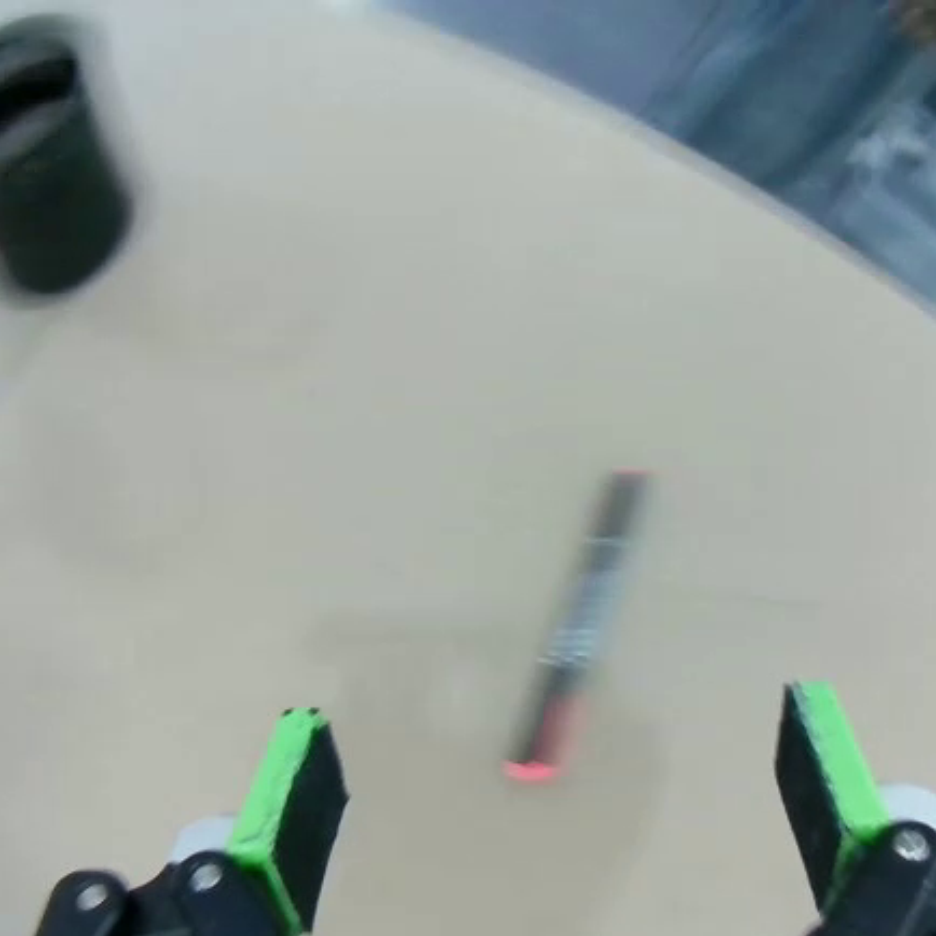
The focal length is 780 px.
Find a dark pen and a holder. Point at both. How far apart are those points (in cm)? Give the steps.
Dark pen: at (583, 624), depth ≈ 31.5 cm
Holder: at (29, 158), depth ≈ 20.9 cm
Difference across the image ≈ 25.8 cm
Depth difference = 31.5 - 20.9 = 10.6 cm
Straight-line distance = √(difference across the image² + depth difference²) = √(25.8² + 10.6²) = 27.9 cm
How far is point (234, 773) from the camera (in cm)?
27.7
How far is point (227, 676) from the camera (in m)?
0.283
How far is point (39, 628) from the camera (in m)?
0.268
